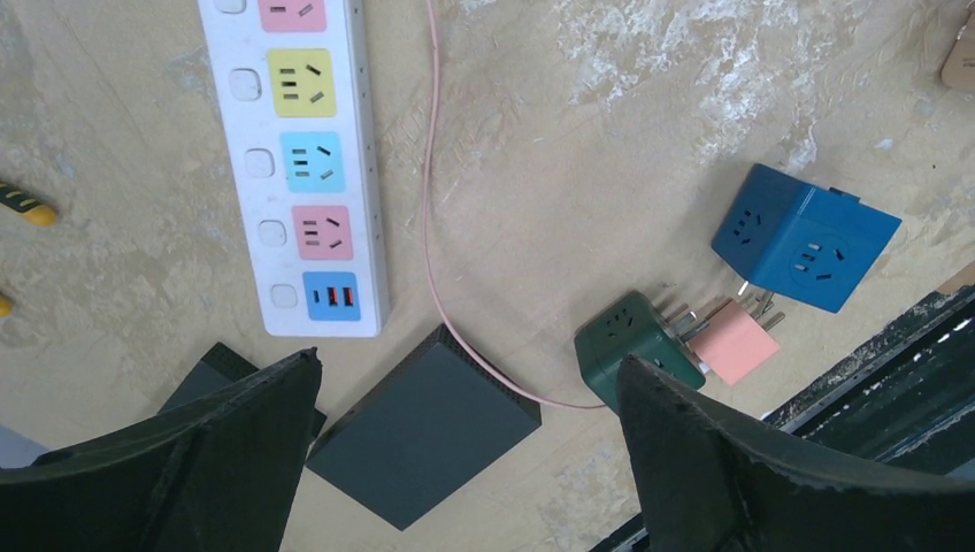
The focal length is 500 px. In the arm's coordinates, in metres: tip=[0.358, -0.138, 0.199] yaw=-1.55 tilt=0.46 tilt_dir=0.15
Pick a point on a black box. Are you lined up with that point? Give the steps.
Black box: pixel (435, 424)
Where the gripper would land: (499, 211)
Offset right in the picture ≈ -0.043 m
Offset up in the picture ≈ -0.153 m
Picture right, in the arm's axes = (cos(yaw), sin(yaw)) = (cos(-1.55), sin(-1.55)) = (0.021, -1.000)
Picture up, in the arm's axes = (-sin(yaw), cos(yaw)) = (1.000, 0.021)
Move = offset right × picture right + offset up × picture up = -0.043 × (0.021, -1.000) + (-0.153) × (1.000, 0.021) = (-0.154, 0.040) m
Target = tip + move = (0.358, -0.138) + (-0.154, 0.040) = (0.204, -0.098) m
Length of the move = √((-0.154)² + 0.040²) = 0.159 m
Lined up (within 0.02 m)? 0.159 ≥ 0.02, so no
